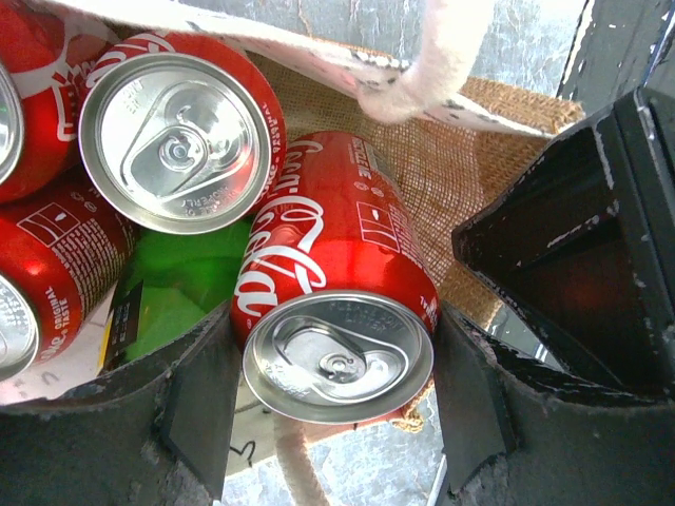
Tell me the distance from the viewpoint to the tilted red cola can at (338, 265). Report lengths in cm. 10.7 centimeters
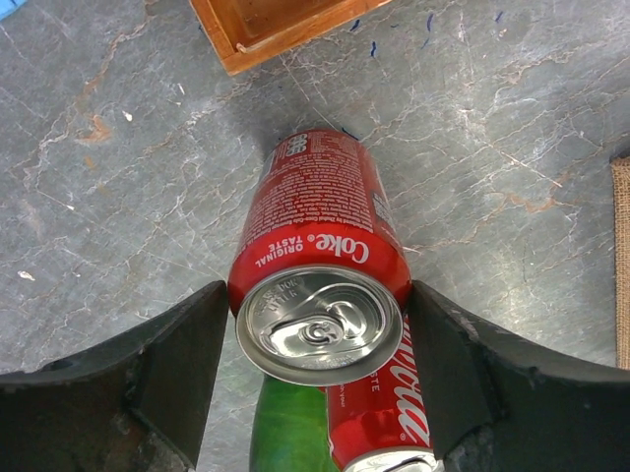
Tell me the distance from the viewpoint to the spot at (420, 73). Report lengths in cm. 18.8 centimeters
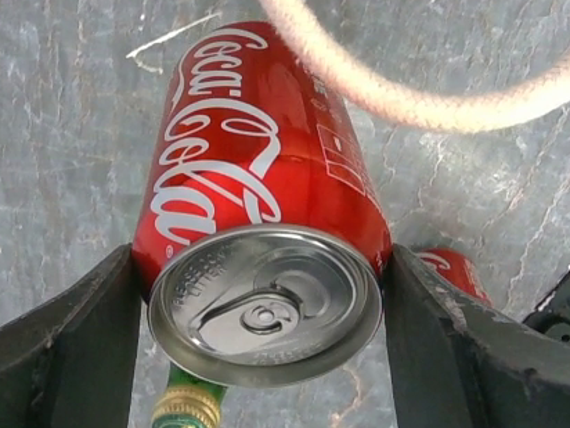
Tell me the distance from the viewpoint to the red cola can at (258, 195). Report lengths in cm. 11.6 centimeters
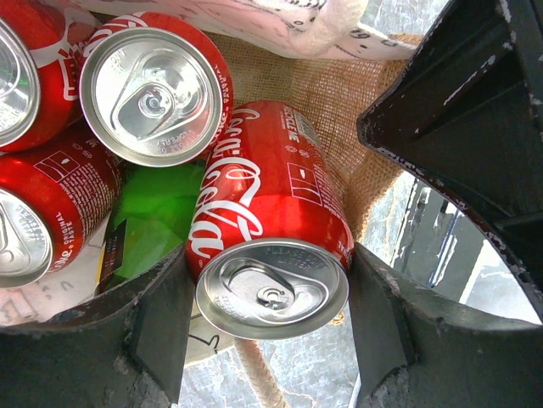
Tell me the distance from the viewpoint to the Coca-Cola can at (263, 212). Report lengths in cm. 10.8 centimeters
